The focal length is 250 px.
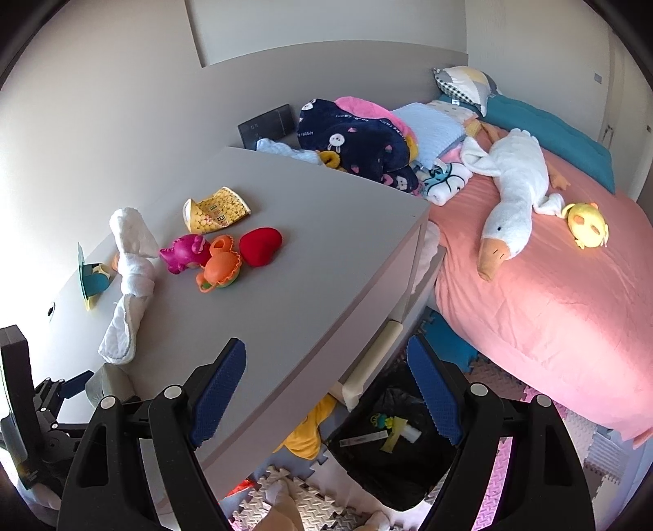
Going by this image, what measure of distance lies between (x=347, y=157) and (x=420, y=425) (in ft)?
2.75

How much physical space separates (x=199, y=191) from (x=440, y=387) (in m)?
0.46

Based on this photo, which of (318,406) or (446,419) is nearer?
(446,419)

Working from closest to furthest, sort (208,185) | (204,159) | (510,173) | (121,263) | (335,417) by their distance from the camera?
(121,263), (208,185), (204,159), (510,173), (335,417)

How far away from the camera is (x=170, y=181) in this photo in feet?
1.48

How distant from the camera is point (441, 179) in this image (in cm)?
67.1

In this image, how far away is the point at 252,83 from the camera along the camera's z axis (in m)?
0.46

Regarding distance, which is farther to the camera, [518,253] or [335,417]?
[335,417]

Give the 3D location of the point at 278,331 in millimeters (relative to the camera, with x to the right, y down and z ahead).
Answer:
(-41, 49, 212)

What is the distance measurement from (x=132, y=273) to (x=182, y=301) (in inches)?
3.01

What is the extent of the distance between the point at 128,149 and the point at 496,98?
1920 mm

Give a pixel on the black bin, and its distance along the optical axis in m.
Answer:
(392,462), 0.628 m

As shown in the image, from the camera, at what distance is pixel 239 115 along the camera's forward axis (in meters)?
0.49

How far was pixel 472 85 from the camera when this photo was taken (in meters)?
1.02

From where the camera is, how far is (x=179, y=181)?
0.44 metres

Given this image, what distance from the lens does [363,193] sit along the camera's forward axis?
0.32m

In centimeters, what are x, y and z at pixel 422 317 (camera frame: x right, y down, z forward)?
(40.1, 17.7, 97.9)

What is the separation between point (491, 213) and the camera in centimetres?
58.2
